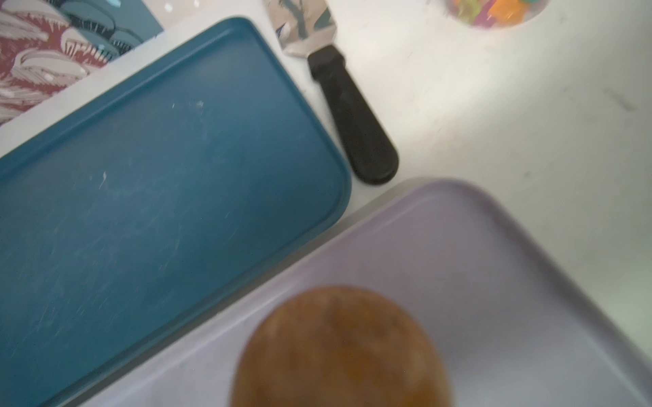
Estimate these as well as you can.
[request] If you measured from the camera, would the surface at <284, 177> or the surface at <396, 20> be closer?
[reply] the surface at <284, 177>
[request] Can you estimate how far the surface at <284, 177> is from the surface at <184, 281>?
[reply] 103 millimetres
[request] whether the surface at <184, 281> is farther from the viewer than the surface at <464, 241>
Write 1 for yes and 0 for no.
[reply] 1
[request] which is deeper the surface at <336, 391> or the surface at <366, 206>
[reply] the surface at <366, 206>
[request] Please tell me the depth of the surface at <524, 243> as seen from the camera.
[reply] 135 millimetres
